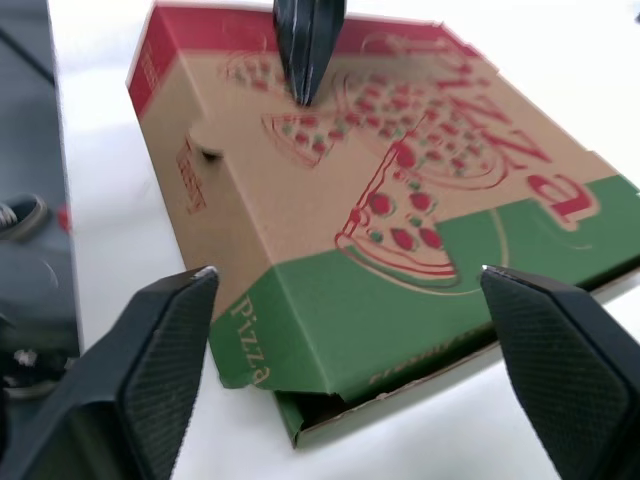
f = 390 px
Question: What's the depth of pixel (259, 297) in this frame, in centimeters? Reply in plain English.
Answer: From the lens, pixel (259, 297) is about 13.0 cm away.

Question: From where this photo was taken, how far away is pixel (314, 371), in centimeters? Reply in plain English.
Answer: Relative to the camera, pixel (314, 371) sits at a depth of 11.0 cm.

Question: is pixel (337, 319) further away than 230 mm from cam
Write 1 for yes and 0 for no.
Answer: 0

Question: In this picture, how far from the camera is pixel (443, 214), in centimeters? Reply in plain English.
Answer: The estimated depth of pixel (443, 214) from the camera is 16.1 cm.

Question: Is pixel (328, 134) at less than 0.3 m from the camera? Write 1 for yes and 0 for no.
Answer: 1

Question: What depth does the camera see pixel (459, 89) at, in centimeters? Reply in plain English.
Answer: The range from the camera to pixel (459, 89) is 23.5 cm.

